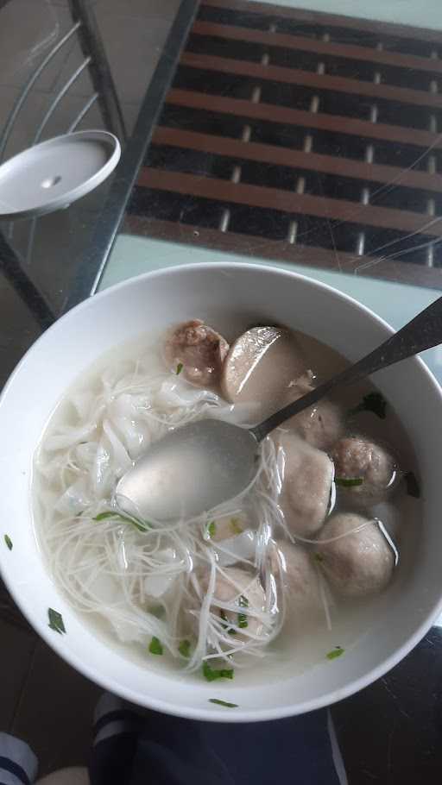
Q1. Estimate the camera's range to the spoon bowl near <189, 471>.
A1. 39.3 cm.

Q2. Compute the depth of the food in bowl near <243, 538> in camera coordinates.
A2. 38.1 cm.

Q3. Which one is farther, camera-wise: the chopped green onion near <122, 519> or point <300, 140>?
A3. Point <300, 140>.

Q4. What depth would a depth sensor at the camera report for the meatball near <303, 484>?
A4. 37.9 cm.

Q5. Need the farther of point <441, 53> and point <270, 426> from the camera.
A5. Point <441, 53>.

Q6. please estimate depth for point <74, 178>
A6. 48.1 cm.

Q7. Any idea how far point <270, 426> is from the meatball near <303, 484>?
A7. 3.0 cm.

